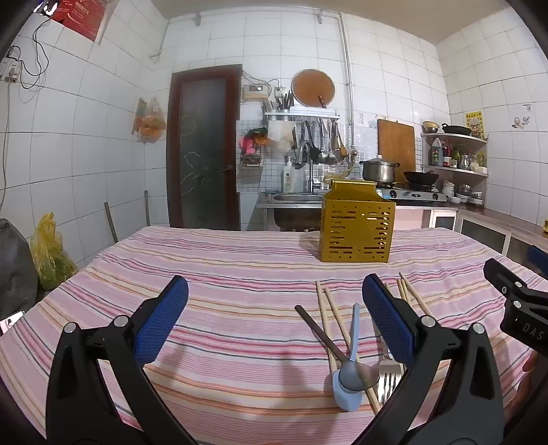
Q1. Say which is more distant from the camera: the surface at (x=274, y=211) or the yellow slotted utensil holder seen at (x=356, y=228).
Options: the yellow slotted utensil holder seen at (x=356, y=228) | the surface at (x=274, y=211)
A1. the surface at (x=274, y=211)

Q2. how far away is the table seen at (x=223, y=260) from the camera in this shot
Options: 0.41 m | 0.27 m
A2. 0.41 m

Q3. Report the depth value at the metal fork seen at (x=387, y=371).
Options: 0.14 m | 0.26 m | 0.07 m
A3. 0.14 m

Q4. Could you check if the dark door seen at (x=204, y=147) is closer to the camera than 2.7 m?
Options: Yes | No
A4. Yes

